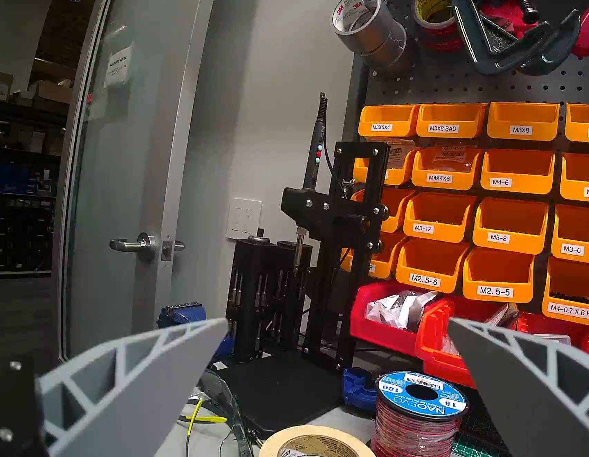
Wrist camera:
depth of pixel (x=110, y=163)
Answer in mm. A rough figure will do. Leave out the unit. Answer: 1302
Distance of pixel (x=131, y=211) from the lens (mm)? A rough figure will do. Leave out the unit. Answer: 1169
Of pixel (x=314, y=175) and pixel (x=130, y=199), which sits deeper in the scene? Answer: pixel (x=130, y=199)
Compared with pixel (x=125, y=194), is pixel (x=12, y=149) closer to the camera? (Y/N) Answer: N
